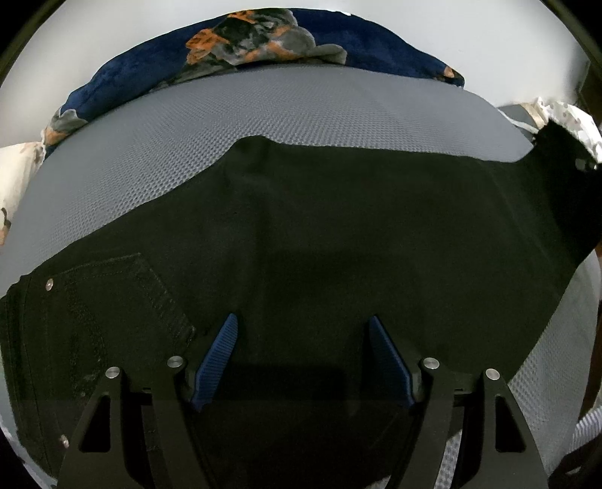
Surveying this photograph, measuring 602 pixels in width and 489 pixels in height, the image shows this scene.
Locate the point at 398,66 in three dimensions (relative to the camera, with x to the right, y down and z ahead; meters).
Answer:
(0.198, -0.380, 0.325)

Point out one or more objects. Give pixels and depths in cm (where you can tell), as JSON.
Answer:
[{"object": "blue floral blanket", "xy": [263, 48]}, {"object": "black pants", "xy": [338, 240], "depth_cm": 14.1}, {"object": "grey mesh mattress", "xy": [301, 120]}]

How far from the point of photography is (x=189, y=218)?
0.141 meters

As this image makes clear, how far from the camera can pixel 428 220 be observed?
156 mm

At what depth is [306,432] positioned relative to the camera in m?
0.077

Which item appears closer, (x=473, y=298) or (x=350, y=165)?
(x=473, y=298)

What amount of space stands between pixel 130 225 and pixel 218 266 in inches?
3.31

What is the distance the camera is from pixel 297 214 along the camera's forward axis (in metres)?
0.149

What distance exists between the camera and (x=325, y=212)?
151 mm

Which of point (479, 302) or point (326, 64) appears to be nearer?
point (479, 302)

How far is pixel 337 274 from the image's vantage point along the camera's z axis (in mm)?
130

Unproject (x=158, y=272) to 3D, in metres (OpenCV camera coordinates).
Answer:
(-0.088, 0.012, 0.123)

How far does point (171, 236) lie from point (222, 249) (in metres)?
0.039

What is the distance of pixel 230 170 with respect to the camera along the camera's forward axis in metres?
0.159

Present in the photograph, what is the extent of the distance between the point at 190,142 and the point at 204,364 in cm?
21.6

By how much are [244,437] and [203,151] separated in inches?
8.75

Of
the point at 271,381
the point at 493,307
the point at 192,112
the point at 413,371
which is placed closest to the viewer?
the point at 413,371

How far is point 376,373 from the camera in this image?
101mm
